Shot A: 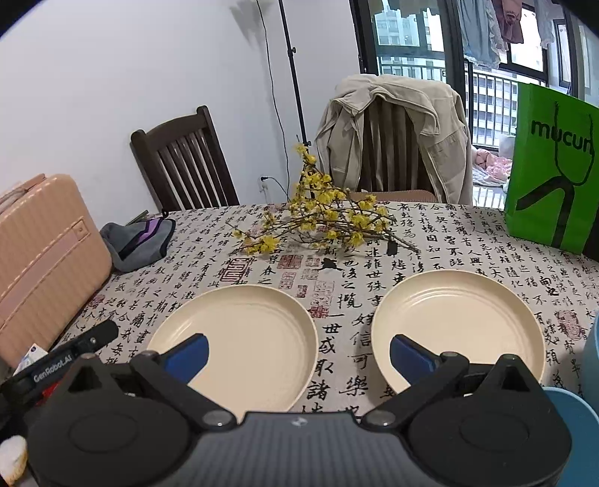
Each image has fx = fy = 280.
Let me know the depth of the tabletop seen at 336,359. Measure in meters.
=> I'd say 0.288 m.
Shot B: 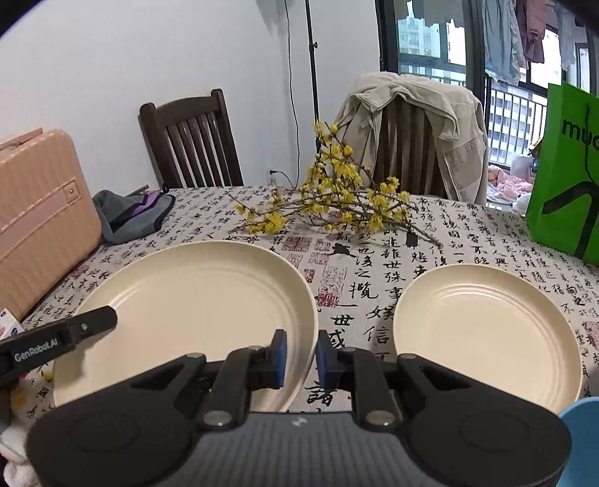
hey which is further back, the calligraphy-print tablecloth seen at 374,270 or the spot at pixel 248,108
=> It would be the spot at pixel 248,108.
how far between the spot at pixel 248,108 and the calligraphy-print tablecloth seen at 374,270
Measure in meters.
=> Around 1.222 m.
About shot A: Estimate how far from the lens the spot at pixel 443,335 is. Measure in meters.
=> Depth: 0.282 m.
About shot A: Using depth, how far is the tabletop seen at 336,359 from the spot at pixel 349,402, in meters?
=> My estimate is 0.053 m.
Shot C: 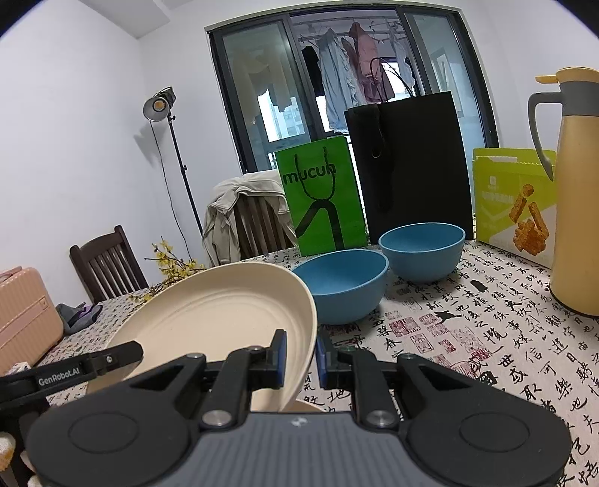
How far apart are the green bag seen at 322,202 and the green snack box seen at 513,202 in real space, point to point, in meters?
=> Straight line: 0.440 m.
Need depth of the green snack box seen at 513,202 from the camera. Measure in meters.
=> It's 0.398 m away.
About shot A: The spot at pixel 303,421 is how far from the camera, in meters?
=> That's 0.055 m.
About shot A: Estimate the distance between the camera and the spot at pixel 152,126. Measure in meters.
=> Approximately 0.732 m.
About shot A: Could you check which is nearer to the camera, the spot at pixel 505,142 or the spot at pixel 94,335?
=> The spot at pixel 94,335, it seems.
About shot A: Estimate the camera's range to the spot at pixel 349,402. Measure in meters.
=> About 0.246 m.
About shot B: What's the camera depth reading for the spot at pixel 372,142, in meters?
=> It's about 0.972 m away.
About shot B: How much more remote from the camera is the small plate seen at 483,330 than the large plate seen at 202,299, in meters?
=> 0.035 m farther.
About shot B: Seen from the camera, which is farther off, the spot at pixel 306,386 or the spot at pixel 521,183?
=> That would be the spot at pixel 521,183.
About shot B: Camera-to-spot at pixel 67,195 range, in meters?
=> Around 0.327 m.
